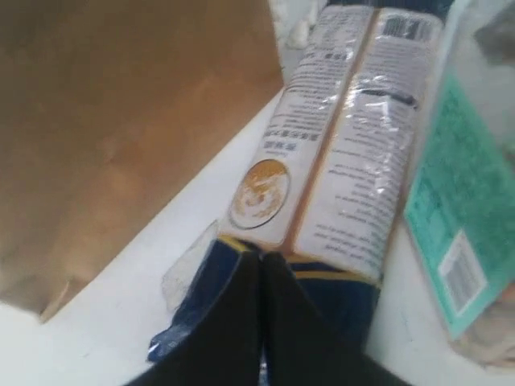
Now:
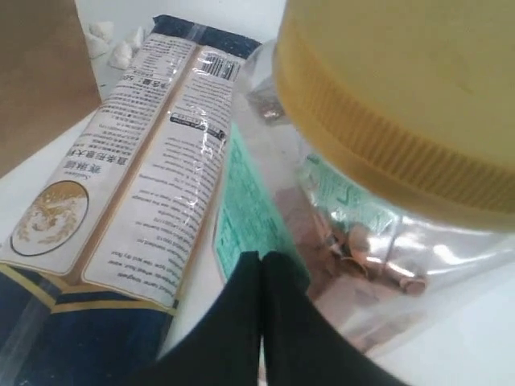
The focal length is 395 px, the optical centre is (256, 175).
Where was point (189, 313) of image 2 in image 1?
[395, 287]
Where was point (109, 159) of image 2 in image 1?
[303, 136]
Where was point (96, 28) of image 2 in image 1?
[274, 12]
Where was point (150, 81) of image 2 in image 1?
[331, 55]
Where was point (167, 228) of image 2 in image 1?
[366, 201]
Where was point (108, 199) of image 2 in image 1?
[306, 175]
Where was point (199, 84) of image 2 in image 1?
[382, 49]
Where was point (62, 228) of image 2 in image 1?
[270, 203]
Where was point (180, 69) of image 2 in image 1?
[360, 37]
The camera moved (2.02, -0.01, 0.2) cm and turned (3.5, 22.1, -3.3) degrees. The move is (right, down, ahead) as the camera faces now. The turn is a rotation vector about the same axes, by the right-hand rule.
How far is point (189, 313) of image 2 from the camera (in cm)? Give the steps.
Same point in image 1: (395, 287)
Lens distortion: small
With the camera's turn undone = (395, 287) rotated by (-3.5, -22.1, 3.3) degrees = (231, 310)
Disparity in x = 231 - 189 = 42 px
Pixels from centre = 231 - 256 = -25 px
Depth = (focal length · move right - pixels from centre · move ahead) / disparity = (395 · 2.02 - (-25) · 0.2) / 42 = (797.9 - (-5)) / 42 = 802.9 / 42 = 19.1 cm
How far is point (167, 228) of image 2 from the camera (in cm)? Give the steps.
Same point in image 1: (366, 201)
Lens distortion: small
With the camera's turn undone = (366, 201) rotated by (-3.5, -22.1, 3.3) degrees = (209, 226)
Disparity in x = 209 - 167 = 42 px
Pixels from centre = 209 - 256 = -47 px
Depth = (focal length · move right - pixels from centre · move ahead) / disparity = (395 · 2.02 - (-47) · 0.2) / 42 = (797.9 - (-9.4)) / 42 = 807.3 / 42 = 19.2 cm
